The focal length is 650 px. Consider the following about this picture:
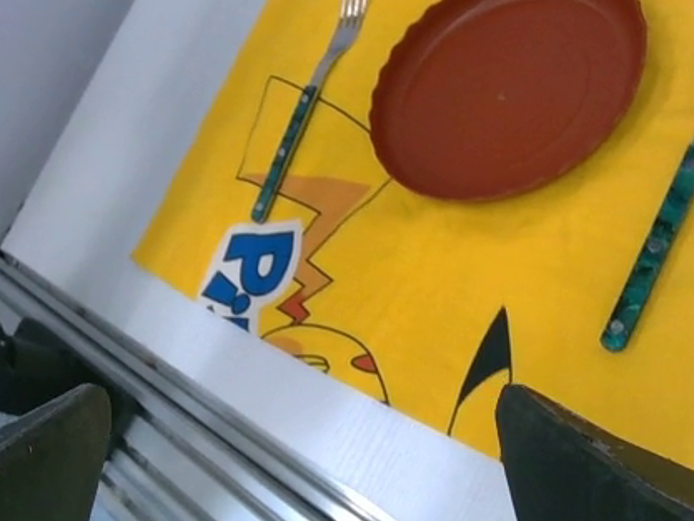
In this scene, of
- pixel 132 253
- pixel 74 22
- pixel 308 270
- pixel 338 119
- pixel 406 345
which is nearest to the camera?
pixel 406 345

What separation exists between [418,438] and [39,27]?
65.7 cm

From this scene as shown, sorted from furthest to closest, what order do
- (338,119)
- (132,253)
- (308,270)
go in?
1. (132,253)
2. (338,119)
3. (308,270)

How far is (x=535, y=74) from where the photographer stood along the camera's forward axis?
1.389ft

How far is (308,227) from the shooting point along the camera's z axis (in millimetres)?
475

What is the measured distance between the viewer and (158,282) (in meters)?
0.542

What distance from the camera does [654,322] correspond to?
0.329 meters

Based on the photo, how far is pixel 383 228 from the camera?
0.439 meters

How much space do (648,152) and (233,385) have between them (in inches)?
11.82

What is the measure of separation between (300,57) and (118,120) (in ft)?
0.757

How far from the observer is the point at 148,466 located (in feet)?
1.542

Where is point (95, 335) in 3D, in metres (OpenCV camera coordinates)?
(-0.222, 0.066, 0.562)

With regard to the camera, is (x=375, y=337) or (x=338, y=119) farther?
(x=338, y=119)

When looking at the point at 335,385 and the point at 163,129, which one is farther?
the point at 163,129

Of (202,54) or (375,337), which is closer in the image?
(375,337)

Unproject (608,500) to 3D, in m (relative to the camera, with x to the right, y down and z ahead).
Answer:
(0.039, 0.035, 0.095)

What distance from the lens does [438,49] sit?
47.0 cm

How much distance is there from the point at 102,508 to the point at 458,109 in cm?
38.8

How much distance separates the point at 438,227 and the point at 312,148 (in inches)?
5.35

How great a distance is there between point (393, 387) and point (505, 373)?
0.225 ft

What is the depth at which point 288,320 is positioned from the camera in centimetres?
45.4

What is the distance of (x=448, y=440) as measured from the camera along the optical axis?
362 millimetres

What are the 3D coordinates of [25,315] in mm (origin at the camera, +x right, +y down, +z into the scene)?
(-319, 54, 629)
